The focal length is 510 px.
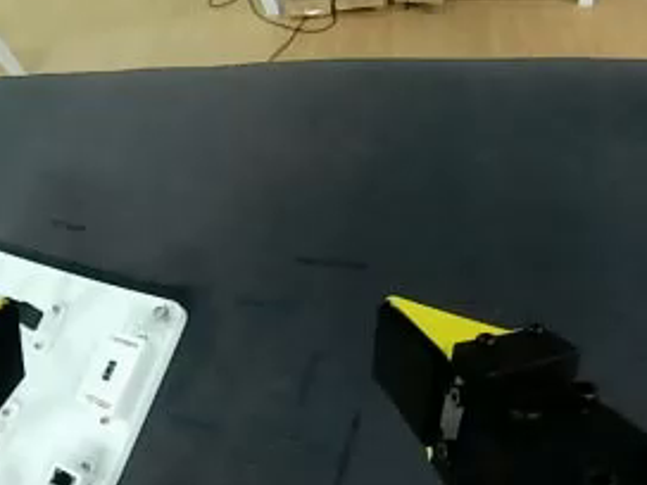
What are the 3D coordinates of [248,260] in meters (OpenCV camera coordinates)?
(-0.047, 0.012, 0.320)

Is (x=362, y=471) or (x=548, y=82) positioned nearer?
(x=362, y=471)

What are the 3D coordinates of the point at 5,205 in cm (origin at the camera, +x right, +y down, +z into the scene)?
(-29.0, -2.3, 39.9)

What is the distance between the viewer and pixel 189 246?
33.6 centimetres

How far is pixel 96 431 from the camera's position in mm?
272

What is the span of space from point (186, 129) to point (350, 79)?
14.0cm

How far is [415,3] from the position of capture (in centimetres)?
140.7

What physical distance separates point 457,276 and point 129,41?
1.743 m

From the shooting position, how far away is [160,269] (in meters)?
0.331

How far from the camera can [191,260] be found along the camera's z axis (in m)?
0.329

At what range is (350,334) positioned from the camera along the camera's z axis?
0.281 metres

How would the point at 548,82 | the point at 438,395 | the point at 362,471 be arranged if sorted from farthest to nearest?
the point at 548,82, the point at 362,471, the point at 438,395

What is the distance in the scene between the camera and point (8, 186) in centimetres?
41.3

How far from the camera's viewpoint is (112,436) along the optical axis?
0.880 ft

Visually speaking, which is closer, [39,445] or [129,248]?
[39,445]

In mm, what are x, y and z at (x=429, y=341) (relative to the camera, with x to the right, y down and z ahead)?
(20, 19, 93)

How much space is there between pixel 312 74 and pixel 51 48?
1.895 m

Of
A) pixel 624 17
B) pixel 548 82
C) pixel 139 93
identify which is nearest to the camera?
pixel 548 82

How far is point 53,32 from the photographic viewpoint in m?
1.853

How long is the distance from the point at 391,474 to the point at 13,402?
0.810ft

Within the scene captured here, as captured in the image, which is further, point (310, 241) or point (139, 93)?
point (139, 93)

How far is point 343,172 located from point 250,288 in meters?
0.099

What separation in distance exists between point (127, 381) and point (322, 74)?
272 mm
